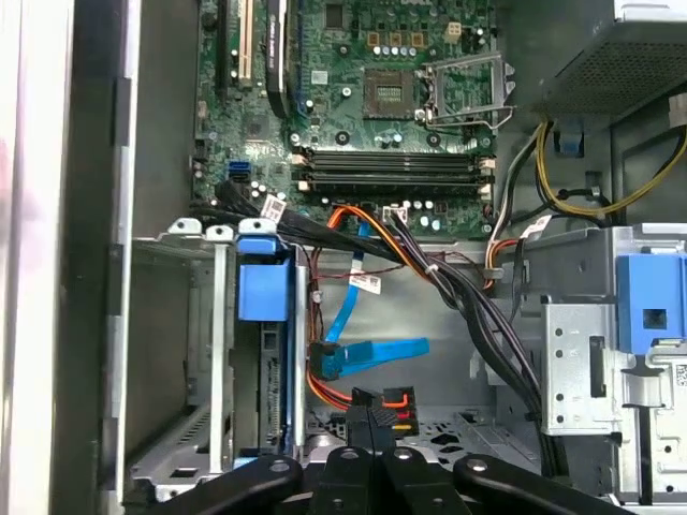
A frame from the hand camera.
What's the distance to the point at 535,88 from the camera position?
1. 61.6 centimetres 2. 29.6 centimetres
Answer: 2
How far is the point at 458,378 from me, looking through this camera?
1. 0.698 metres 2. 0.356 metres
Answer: 2
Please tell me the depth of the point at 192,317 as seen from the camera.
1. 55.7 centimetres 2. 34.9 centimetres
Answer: 2
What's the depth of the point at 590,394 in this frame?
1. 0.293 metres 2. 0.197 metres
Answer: 2
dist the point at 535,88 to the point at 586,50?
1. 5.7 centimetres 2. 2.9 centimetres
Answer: 1
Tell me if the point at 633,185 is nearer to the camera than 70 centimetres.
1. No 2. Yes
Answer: 2
